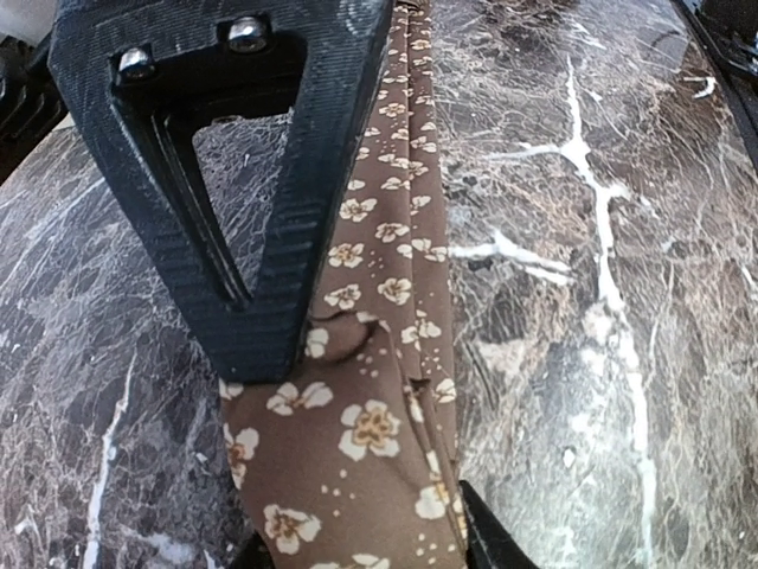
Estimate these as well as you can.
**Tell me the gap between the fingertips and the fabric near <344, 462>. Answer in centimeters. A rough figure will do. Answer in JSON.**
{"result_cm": 3}

